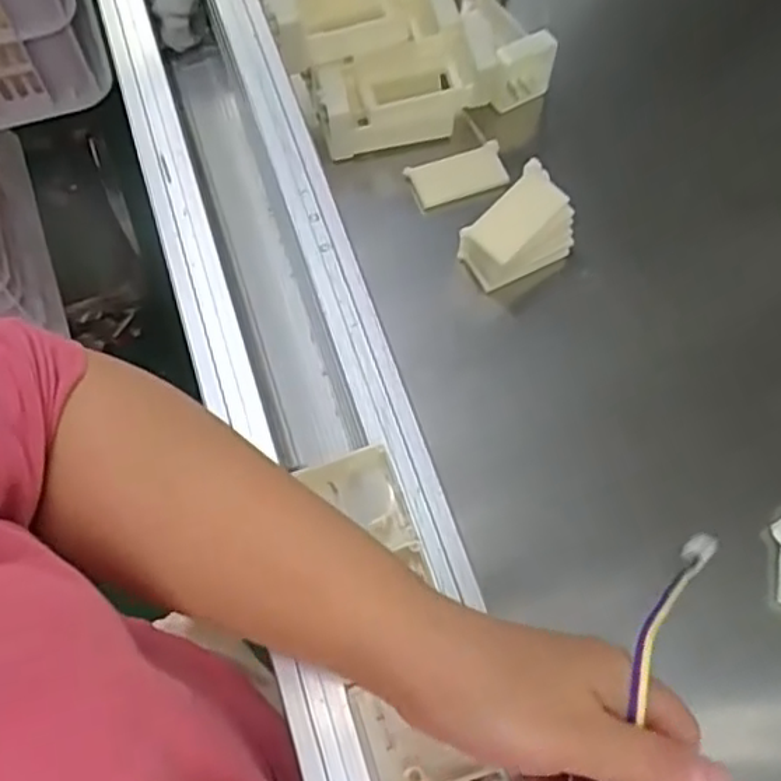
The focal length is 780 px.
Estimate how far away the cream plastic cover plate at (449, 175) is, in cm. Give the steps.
Endpoints: (414, 190), (501, 161)
Actual span: about 7.2 cm
Span in the image = sqrt((501 - 414)^2 + (190 - 161)^2) = 92 px
Distance from the camera = focal length * actual span / span in the image = 780 * 7.2 / 92 = 61.0 cm
